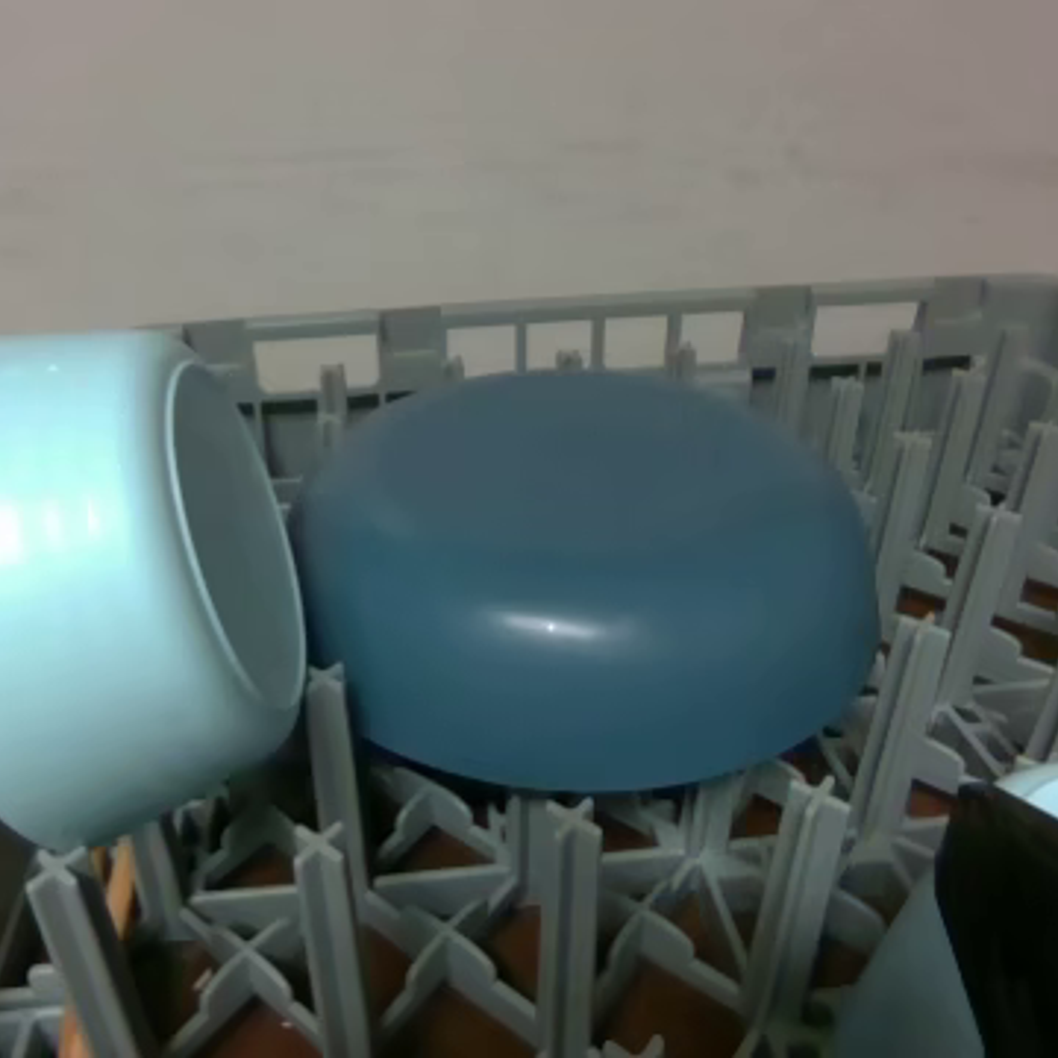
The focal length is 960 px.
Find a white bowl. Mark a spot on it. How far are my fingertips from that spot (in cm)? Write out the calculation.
Where the fingertips would meet: pixel (453, 874), depth: about 9.5 cm
White bowl: pixel (83, 542), depth: about 16.5 cm
Forward = object depth - fingertip depth = 16.5 - 9.5 = 7.0 cm
Right of the fingertips: about -6.4 cm
Down from the fingertips: about -3.2 cm
Total distance = sqrt(forward^2 + right^2 + down^2) = sqrt(7.0^2 + (-6.4)^2 + (-3.2)^2) = 10.0 cm
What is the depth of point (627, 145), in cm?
56.4
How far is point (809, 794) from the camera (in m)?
0.202
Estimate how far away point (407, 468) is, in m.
0.297
